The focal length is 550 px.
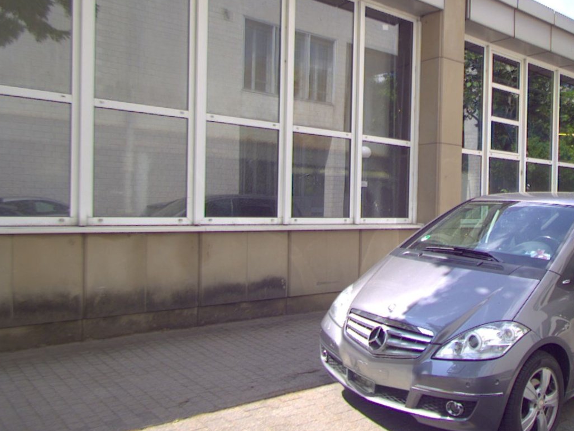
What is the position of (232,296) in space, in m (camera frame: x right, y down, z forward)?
(-0.60, 0.91, 6.62)

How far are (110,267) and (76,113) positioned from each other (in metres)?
1.49

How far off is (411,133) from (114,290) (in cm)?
473

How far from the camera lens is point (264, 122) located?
7012mm

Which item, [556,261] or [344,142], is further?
[344,142]

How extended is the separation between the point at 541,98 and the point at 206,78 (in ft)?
29.2

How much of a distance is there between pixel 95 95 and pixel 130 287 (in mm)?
1877

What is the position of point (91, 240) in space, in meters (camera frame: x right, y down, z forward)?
(-1.86, 0.23, 5.79)

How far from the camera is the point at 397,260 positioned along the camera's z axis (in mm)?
4235

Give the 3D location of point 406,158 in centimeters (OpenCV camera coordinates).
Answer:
(188, -87, 855)

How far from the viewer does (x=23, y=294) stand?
217 inches

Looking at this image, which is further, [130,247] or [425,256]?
[130,247]

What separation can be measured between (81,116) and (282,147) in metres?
2.33

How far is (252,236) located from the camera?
6.75 m

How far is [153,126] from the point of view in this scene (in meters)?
6.73

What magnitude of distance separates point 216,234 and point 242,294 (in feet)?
2.53

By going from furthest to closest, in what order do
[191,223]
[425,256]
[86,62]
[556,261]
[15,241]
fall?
[191,223] > [86,62] > [15,241] > [425,256] > [556,261]

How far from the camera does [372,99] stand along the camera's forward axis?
8518mm

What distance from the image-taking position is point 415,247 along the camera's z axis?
174 inches

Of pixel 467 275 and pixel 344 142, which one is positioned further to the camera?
pixel 344 142

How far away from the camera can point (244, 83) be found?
7.27 meters

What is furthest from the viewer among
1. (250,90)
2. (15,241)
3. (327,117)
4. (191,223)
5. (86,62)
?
(327,117)

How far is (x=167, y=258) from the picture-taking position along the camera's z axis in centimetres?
621
